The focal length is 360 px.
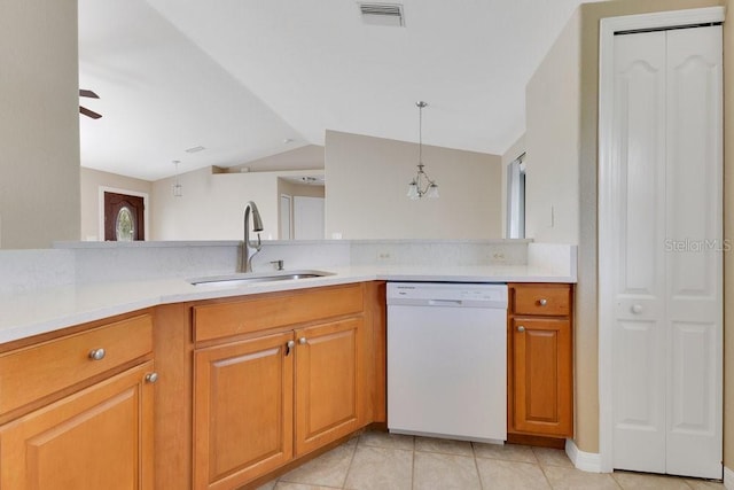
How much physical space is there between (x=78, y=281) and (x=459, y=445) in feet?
6.25

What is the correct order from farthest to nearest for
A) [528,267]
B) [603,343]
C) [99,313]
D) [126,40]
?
[126,40] → [528,267] → [603,343] → [99,313]

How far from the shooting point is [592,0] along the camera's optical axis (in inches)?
62.9

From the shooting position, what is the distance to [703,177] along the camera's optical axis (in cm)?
153

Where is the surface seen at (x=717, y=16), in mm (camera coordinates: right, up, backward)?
(1486, 968, -1516)

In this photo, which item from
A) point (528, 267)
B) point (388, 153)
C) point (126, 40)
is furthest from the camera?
point (388, 153)

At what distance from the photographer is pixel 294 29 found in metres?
2.57

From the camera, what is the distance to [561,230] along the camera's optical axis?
6.10ft

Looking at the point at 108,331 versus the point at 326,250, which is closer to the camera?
the point at 108,331

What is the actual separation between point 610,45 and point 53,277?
8.19ft

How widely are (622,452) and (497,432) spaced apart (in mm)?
538

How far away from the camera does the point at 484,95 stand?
3.02m

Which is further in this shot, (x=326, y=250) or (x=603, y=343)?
(x=326, y=250)

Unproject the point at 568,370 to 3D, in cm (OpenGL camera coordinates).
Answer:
(96, -60, -171)

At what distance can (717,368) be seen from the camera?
1538 millimetres

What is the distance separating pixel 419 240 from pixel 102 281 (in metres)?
1.77

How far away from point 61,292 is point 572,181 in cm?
214

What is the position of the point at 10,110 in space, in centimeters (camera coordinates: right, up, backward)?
(-130, 49, -130)

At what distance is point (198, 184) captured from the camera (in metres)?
7.25

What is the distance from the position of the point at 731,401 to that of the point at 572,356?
60 centimetres

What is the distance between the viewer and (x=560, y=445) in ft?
5.87

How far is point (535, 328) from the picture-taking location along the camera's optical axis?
1.74m

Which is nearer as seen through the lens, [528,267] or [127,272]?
[127,272]
